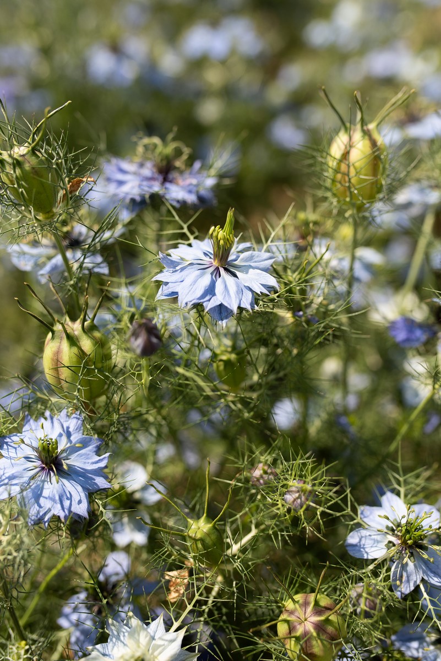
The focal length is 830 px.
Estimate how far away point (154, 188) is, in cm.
30.0
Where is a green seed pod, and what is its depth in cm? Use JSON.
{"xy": [357, 164], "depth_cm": 28.2}
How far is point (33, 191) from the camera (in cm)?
24.8
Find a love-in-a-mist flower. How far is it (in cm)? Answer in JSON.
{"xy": [216, 274], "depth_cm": 25.4}
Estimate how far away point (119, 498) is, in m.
0.286
